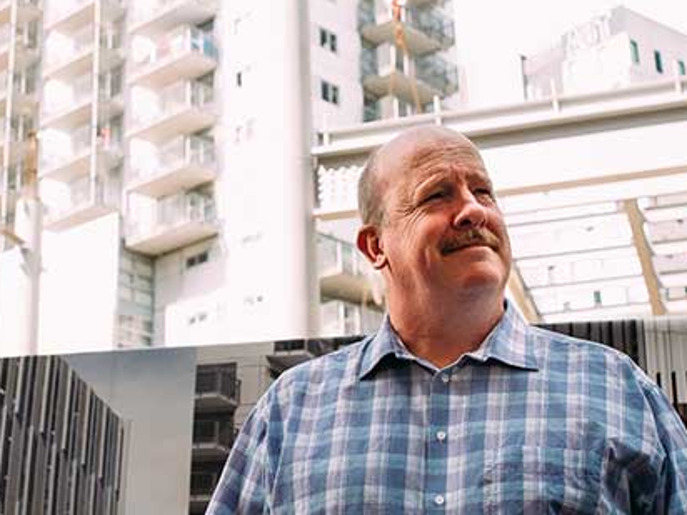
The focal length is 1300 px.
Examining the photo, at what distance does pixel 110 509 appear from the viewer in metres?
5.30

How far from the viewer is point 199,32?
56122 millimetres

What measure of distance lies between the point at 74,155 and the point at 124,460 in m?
54.1

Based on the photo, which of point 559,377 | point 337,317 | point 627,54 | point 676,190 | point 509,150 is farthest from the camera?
point 627,54

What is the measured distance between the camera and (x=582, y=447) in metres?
2.22

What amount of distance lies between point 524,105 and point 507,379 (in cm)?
1394

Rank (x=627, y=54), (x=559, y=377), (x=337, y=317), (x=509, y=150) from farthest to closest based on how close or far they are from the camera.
(x=627, y=54)
(x=337, y=317)
(x=509, y=150)
(x=559, y=377)

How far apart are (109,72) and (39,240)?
32.7 meters

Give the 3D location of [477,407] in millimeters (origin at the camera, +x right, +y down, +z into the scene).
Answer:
(234, 263, 2327)

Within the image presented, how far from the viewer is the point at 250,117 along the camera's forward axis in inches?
2094

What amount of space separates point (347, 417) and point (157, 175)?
52456 mm

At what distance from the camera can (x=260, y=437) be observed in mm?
2507

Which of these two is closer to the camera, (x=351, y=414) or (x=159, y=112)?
(x=351, y=414)

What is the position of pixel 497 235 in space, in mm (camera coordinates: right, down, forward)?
(284, -41, 2437)

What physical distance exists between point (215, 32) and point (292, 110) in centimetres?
4092

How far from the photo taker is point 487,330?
2459 millimetres

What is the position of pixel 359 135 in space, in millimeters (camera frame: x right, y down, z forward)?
(192, -1503, 16042)

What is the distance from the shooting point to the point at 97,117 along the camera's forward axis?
5776 cm

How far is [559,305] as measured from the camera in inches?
1832

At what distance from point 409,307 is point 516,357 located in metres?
0.22

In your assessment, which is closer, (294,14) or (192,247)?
(294,14)

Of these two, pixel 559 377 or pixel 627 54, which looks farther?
pixel 627 54

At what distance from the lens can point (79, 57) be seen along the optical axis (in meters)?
59.4
